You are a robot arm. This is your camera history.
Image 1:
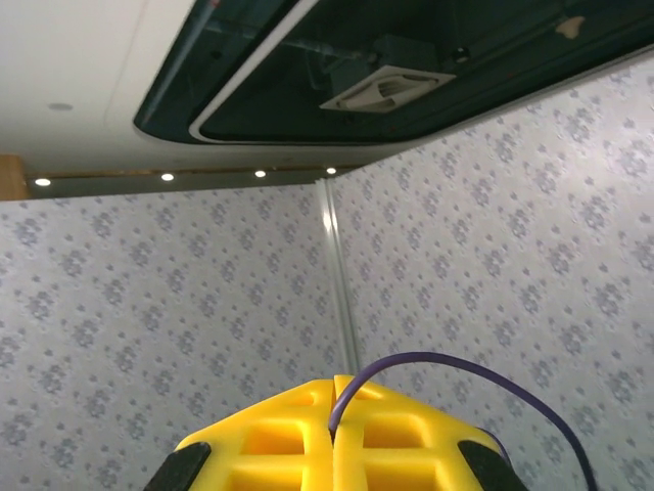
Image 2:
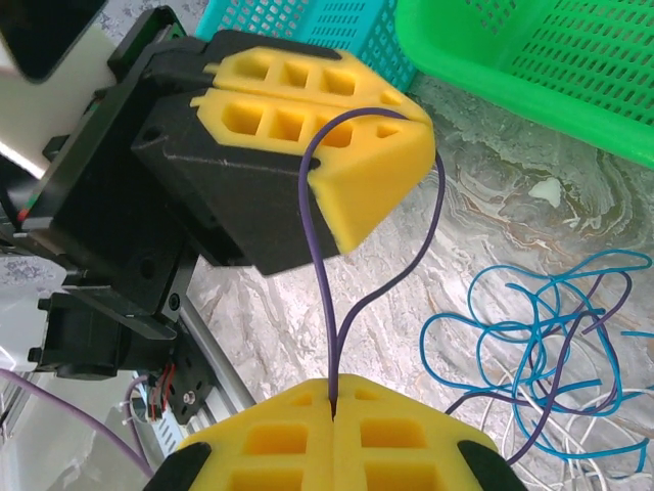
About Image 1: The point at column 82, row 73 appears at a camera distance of 2.49 m.
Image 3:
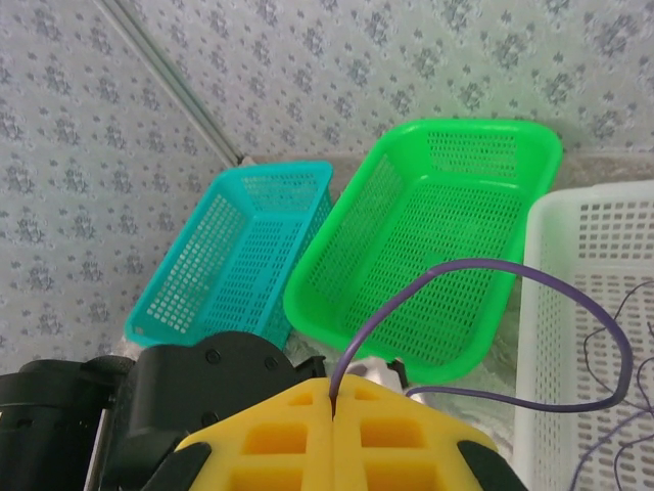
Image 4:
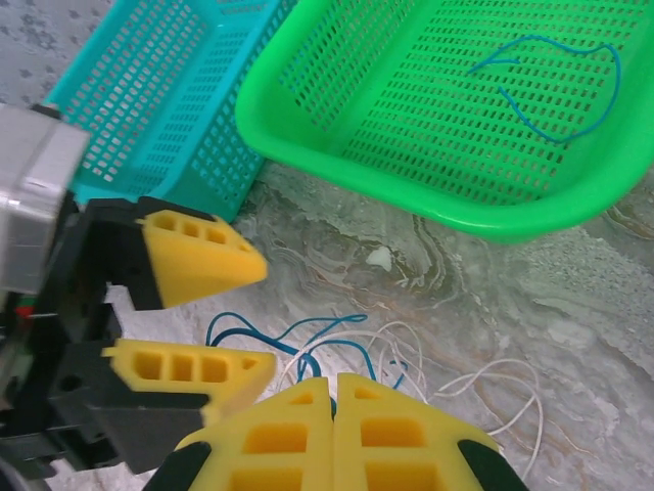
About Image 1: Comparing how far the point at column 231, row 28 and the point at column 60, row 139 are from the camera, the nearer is the point at column 231, row 28.
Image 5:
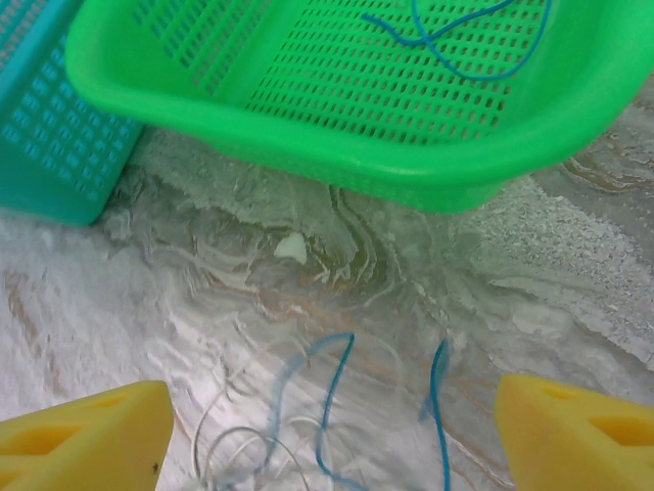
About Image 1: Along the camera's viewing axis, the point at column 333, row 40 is 3.09 m out.
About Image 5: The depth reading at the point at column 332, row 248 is 0.23 m.
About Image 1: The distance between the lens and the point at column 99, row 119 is 3.09 m.
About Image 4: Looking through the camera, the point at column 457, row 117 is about 0.33 m away.
